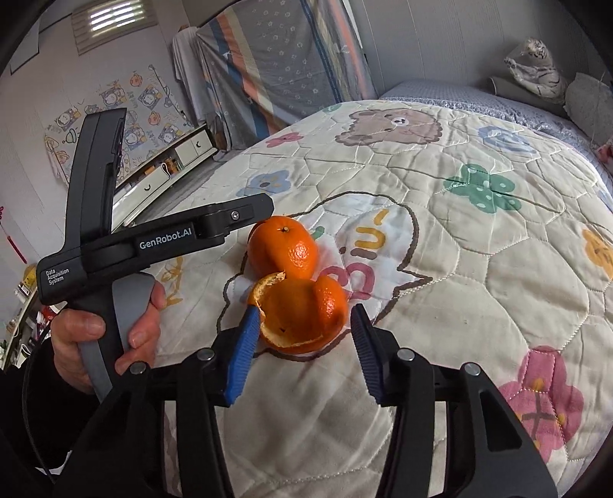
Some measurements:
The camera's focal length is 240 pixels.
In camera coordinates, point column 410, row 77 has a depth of 1.51 m.
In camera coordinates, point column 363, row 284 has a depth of 0.16 m.
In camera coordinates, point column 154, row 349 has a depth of 0.14 m.
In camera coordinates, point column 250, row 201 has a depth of 0.15 m.
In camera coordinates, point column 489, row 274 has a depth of 0.13 m.
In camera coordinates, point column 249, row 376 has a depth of 0.13 m.
